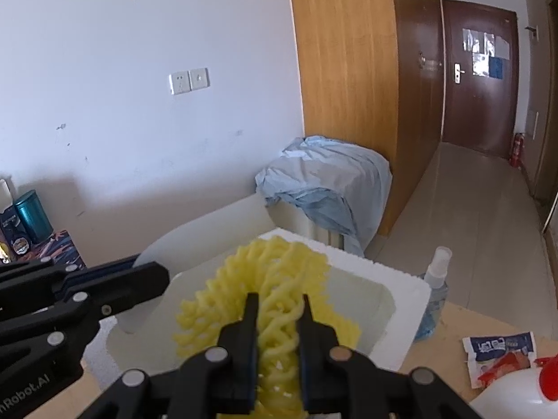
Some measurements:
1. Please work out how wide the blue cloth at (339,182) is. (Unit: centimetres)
Looks like 63.2cm.
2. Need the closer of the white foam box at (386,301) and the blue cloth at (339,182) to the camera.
The white foam box, it seems.
